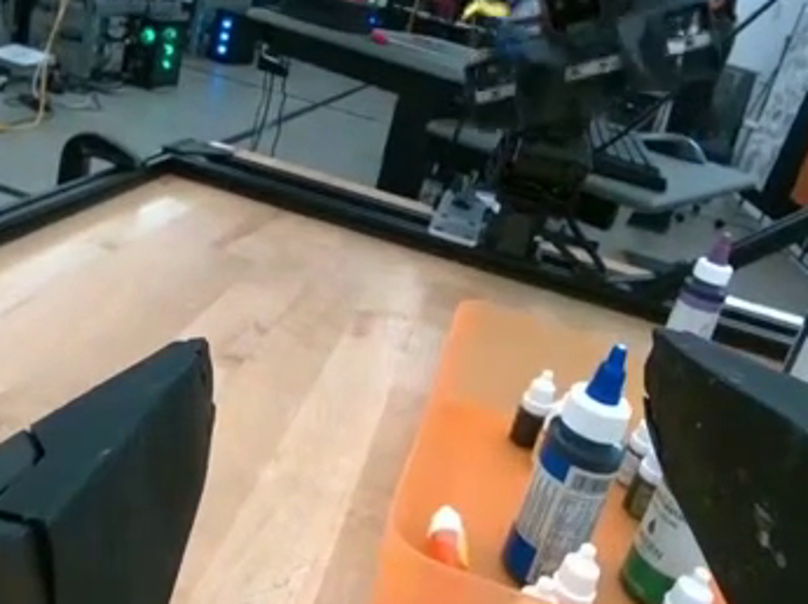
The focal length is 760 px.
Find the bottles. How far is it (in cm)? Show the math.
Location: (593, 474)
Endpoints: (539, 451), (613, 480)
Apparent span = sqrt((613 - 539)^2 + (480 - 451)^2) = 79 px
Real span: about 3.3 cm
Distance from the camera = focal length * real span / apparent span = 760 * 3.3 / 79 = 31.7 cm
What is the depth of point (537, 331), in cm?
47.9
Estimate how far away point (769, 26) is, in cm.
521.0
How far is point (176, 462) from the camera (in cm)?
8.9
